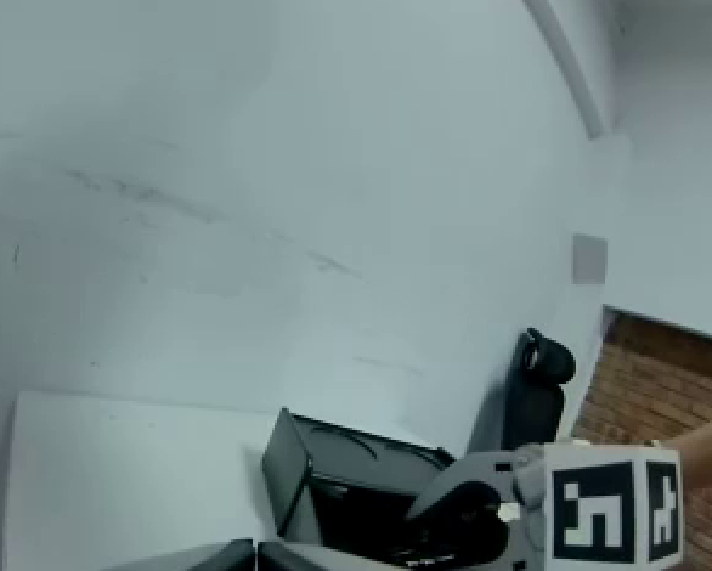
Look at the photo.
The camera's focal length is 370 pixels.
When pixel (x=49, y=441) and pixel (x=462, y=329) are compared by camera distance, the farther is pixel (x=462, y=329).
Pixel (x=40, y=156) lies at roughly 33 centimeters from the camera.
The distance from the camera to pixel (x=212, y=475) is 34 centimeters.
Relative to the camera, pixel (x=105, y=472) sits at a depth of 26 centimeters.
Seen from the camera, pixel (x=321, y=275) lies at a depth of 65 centimeters.
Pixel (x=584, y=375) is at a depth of 166 centimeters.
